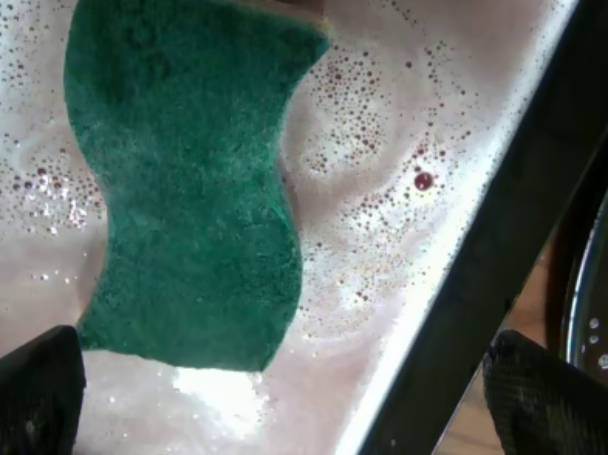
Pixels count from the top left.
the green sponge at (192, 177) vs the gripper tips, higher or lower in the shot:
higher
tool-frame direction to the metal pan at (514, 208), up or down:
down
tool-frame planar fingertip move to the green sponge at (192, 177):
left by 2.6 centimetres, then up by 0.7 centimetres
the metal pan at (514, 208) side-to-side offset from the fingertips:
right by 8.9 centimetres
